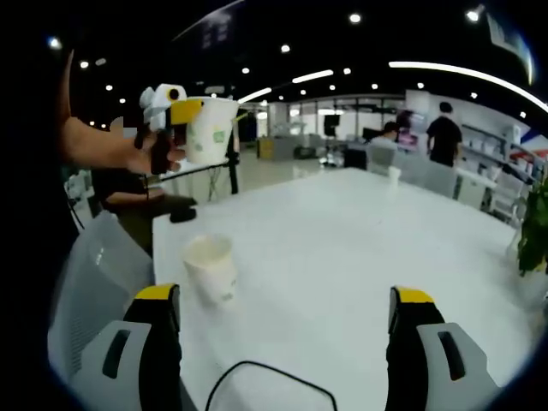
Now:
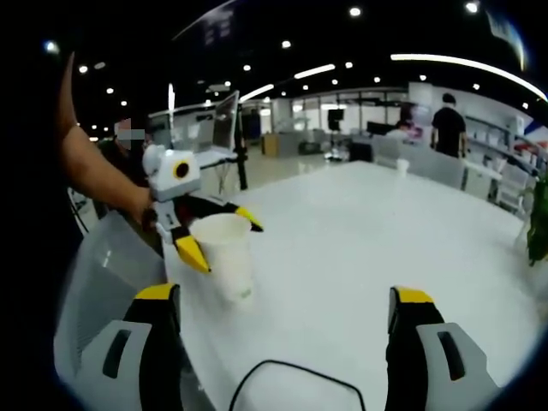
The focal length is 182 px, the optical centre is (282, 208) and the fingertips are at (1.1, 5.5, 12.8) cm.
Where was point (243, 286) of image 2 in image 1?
[225, 289]
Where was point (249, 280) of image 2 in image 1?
[232, 285]
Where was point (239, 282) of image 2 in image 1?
[222, 286]
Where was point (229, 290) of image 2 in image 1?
[213, 292]
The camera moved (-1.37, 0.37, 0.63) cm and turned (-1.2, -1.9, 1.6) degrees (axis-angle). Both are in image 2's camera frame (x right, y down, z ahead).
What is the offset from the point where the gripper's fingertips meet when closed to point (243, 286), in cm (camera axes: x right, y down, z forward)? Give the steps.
Same point in image 1: (225, 289)
Lens distortion: too large to triangulate
Depth by eye: about 23.1 cm
Right of the camera: about -5.4 cm
Down from the camera: about 10.7 cm
From the fingertips = (right, down, depth) - fingertips = (-5.4, 10.7, 23.1) - (1.1, 5.5, 12.8) = (-6.5, 5.2, 10.3) cm
Would closing now pinch that exact spot? no
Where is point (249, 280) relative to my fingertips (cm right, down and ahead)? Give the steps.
Same point in image 1: (232, 285)
Lens distortion: small
With the camera's turn undone = (232, 285) rotated by (1.2, 1.9, -1.6) degrees = (241, 281)
Disparity in x = 241 - 249 = -8 px, too small to triangulate
Depth by eye: about 23.8 cm
Right of the camera: about -4.6 cm
Down from the camera: about 10.1 cm
From the fingertips = (right, down, depth) - fingertips = (-4.6, 10.1, 23.8) - (1.1, 5.5, 12.8) = (-5.7, 4.6, 11.0) cm
Would closing now pinch that exact spot? no
